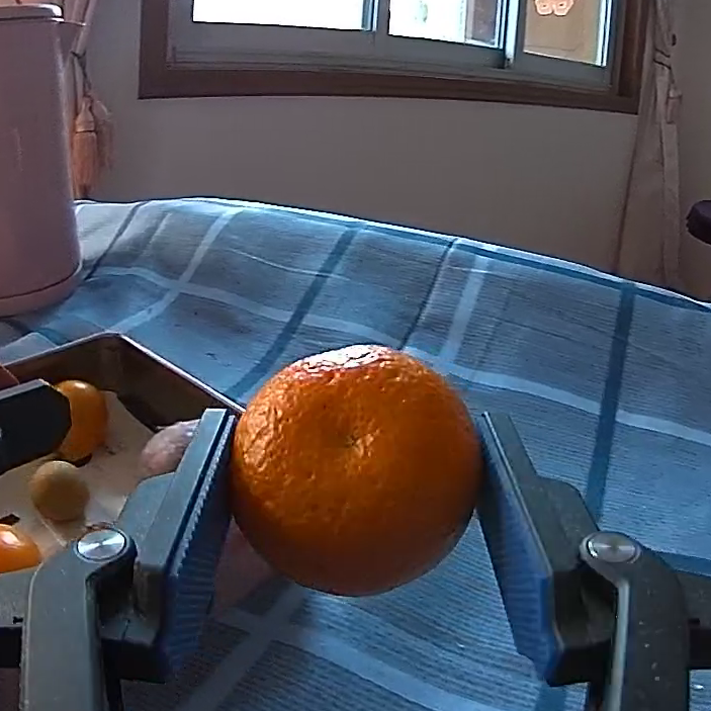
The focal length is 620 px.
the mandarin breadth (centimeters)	4.4
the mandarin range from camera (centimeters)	9.4
